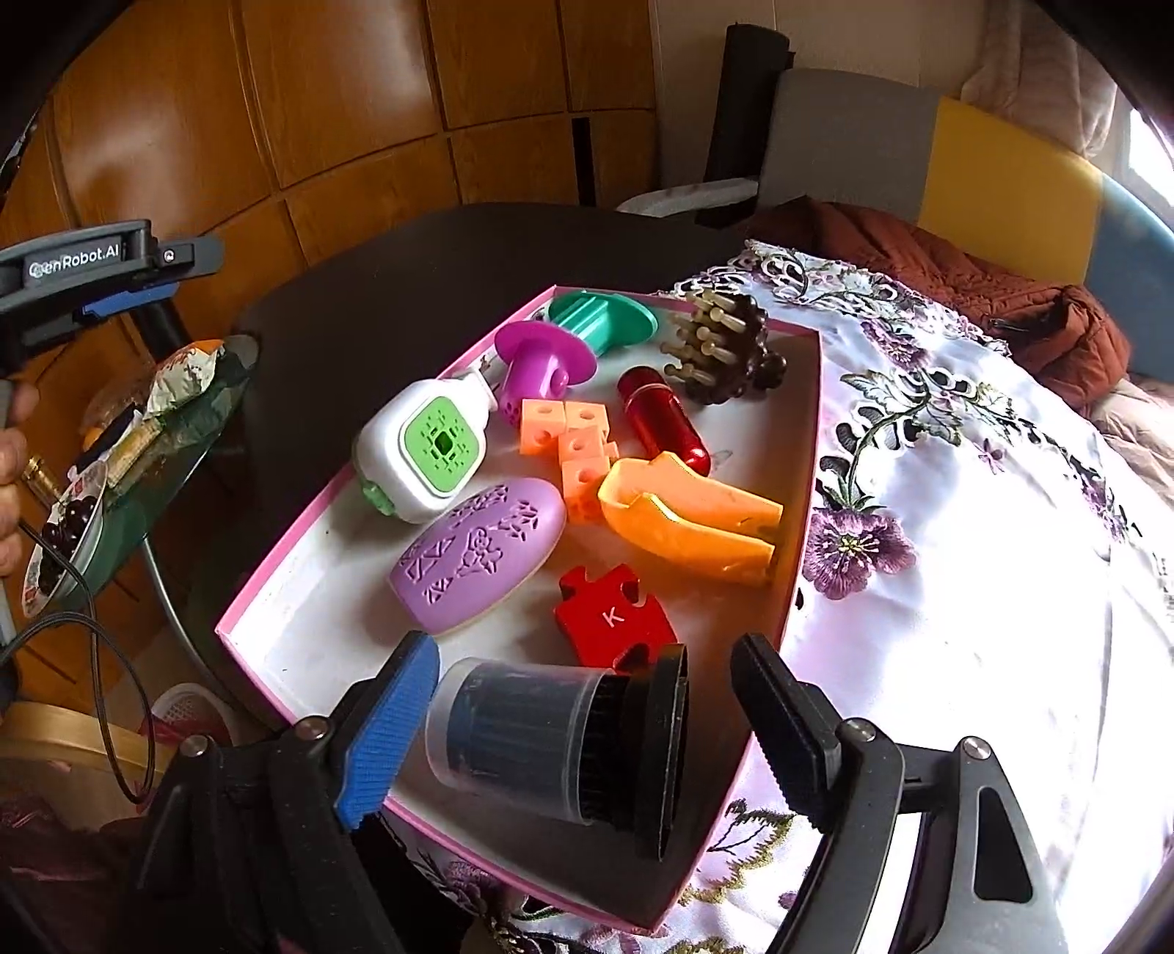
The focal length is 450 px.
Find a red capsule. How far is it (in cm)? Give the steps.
Pixel: (661, 423)
Edge pixels: (638, 439), (684, 413)
Size in the image = √((684 - 638)² + (439 - 413)²) = 53 px
Real size ≈ 2.4 cm
Distance from the camera = focal length × real size / size in the image = 450 × 2.4 / 53 = 20.4 cm
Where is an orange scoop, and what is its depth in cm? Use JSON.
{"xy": [690, 514], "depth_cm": 16.1}
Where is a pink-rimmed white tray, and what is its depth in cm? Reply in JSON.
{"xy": [294, 588], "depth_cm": 16.9}
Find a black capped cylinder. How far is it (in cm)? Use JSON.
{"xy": [558, 742], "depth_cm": 8.7}
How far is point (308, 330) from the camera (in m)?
0.406
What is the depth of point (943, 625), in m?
0.142
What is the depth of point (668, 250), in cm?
40.7
